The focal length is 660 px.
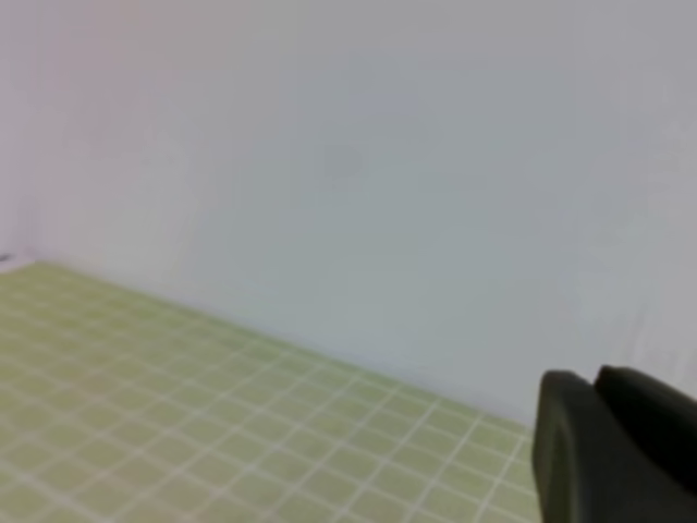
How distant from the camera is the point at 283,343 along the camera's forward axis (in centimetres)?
81.9

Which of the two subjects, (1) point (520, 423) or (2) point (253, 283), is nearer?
(1) point (520, 423)

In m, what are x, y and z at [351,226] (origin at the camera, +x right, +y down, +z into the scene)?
(0.016, -0.060, 0.730)

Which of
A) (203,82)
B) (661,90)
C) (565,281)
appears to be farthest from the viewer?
(203,82)

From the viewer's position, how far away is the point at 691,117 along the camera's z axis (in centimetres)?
53.3

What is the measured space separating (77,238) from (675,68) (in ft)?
2.587

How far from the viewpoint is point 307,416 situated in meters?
0.668

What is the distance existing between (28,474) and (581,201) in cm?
53.0

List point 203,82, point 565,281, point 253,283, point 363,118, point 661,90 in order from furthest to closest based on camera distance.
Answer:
point 253,283
point 203,82
point 363,118
point 565,281
point 661,90

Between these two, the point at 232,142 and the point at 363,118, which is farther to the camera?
the point at 232,142

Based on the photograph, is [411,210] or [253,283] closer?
[411,210]

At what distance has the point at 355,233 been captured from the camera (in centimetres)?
73.0

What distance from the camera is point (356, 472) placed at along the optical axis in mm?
591

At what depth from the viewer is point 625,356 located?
624mm

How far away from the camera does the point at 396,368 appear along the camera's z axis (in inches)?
29.81

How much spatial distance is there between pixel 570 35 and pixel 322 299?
38.1cm

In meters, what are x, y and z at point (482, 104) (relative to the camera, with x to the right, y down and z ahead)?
(0.135, -0.163, 0.614)

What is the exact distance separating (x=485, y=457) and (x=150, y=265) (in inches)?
20.48

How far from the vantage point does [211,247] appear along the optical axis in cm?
84.6

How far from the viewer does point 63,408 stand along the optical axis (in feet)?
2.129

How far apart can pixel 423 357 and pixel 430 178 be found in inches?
7.95

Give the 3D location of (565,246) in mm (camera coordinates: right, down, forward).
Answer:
(213, -31, 619)

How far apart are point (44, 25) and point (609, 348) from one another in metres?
0.791
